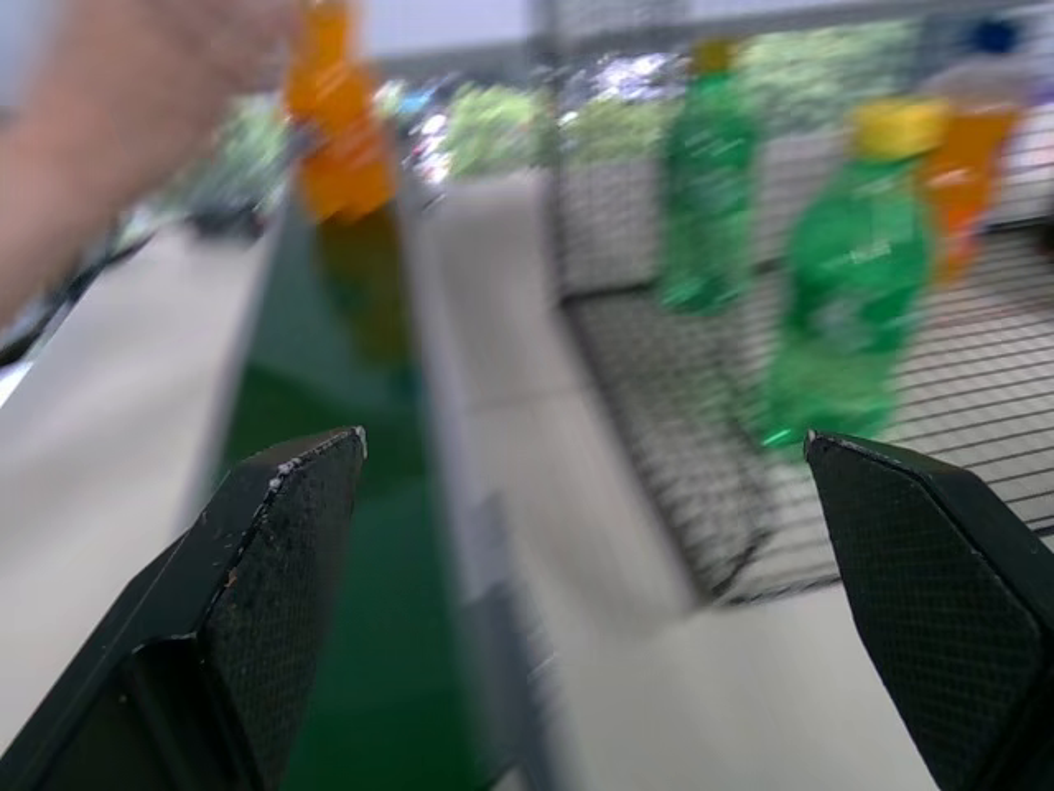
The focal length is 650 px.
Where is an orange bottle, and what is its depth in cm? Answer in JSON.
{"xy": [356, 177], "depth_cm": 43.9}
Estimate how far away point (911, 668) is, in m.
0.075
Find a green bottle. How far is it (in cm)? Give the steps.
Pixel: (708, 180)
Endpoints: (701, 313), (717, 42)
Size in pixels = sqrt((717 - 701)**2 + (313 - 42)**2) = 271 px
Actual size ~ 16.0 cm
Distance from the camera = focal length * actual size / size in pixels = 650 * 16.0 / 271 = 38.4 cm
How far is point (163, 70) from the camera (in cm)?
21.7
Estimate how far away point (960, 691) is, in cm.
6.6
